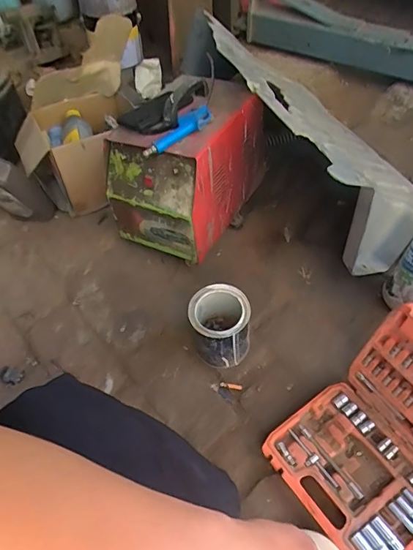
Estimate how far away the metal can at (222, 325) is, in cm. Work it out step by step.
Edge pixels: (219, 283), (218, 368)
Real size across the line of sight: about 15.7 cm
Size in the image = sqrt((219 - 218)^2 + (368 - 283)^2) = 85 px
Focal length: about 440 px
Distance from the camera = focal length * real size / size in the image = 440 * 15.7 / 85 = 81.3 cm
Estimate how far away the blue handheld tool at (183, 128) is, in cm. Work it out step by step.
Edge pixels: (143, 151), (210, 111)
Real size across the line of sight: about 14.7 cm
Size in the image = sqrt((210 - 143)^2 + (151 - 111)^2) = 78 px
Distance from the camera = focal length * real size / size in the image = 440 * 14.7 / 78 = 82.9 cm
